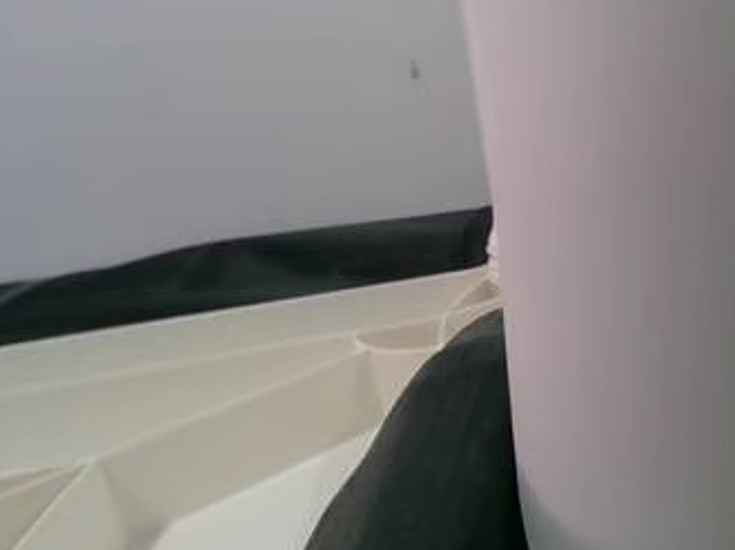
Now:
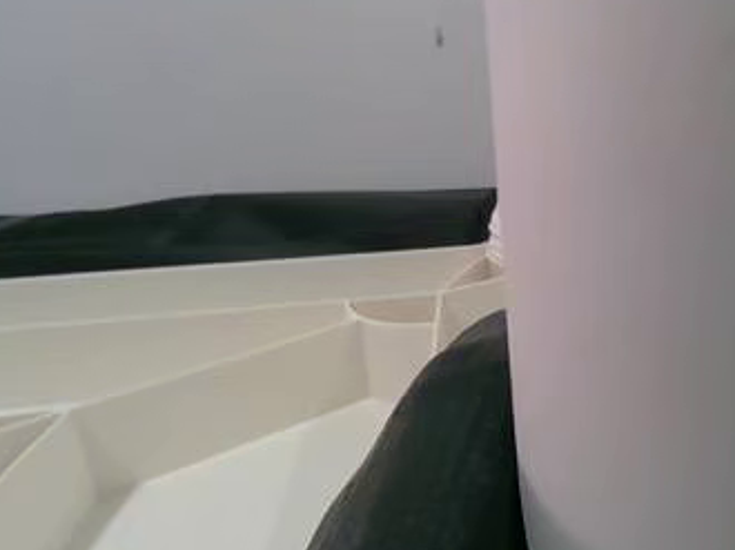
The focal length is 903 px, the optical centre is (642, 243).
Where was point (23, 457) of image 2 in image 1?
[57, 507]
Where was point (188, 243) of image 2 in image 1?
[195, 291]
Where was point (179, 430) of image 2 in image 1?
[199, 469]
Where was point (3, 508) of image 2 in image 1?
out of view
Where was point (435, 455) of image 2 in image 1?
on the gripper
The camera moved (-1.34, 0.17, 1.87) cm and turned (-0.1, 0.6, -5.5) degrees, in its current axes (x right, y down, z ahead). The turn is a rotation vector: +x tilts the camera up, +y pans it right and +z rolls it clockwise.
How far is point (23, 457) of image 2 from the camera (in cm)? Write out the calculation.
Same point in image 1: (57, 507)
Lens distortion: small
Corrected for the turn = (57, 507) rotated by (0.1, -0.6, 5.5) degrees = (21, 449)
Disparity in y = 449 − 457 = -8 px, too small to triangulate
Estimated depth ≈ 26.7 cm
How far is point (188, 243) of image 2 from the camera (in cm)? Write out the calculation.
Same point in image 1: (195, 291)
Lens distortion: small
Corrected for the turn = (195, 291) rotated by (0.1, -0.6, 5.5) degrees = (181, 246)
Disparity in x = 181 − 188 = -7 px, too small to triangulate
Estimated depth ≈ 51.0 cm
